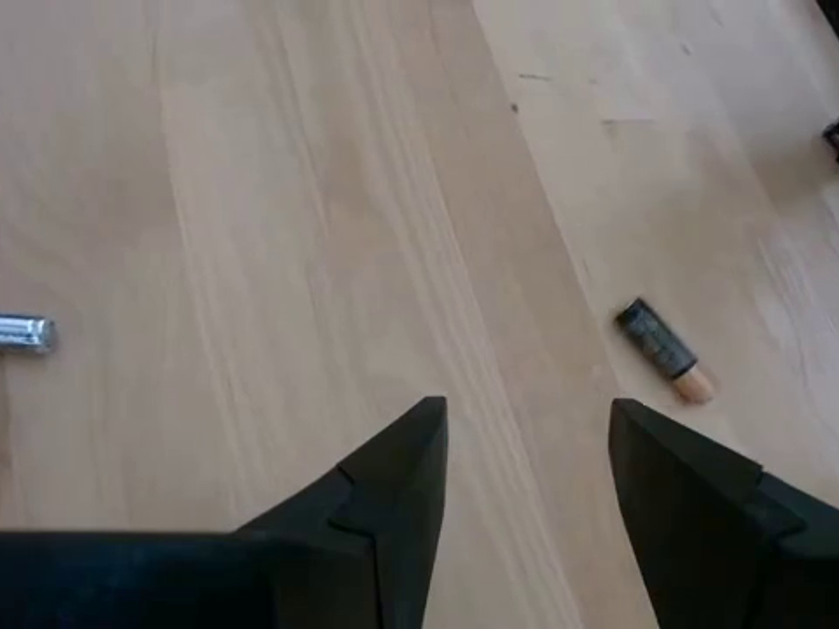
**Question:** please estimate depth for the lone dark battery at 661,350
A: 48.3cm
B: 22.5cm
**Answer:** B

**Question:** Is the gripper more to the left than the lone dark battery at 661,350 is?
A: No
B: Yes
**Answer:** B

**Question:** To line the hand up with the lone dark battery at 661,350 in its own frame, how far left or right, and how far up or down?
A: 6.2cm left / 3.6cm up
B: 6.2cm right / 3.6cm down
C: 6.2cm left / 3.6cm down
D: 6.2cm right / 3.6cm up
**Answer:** B

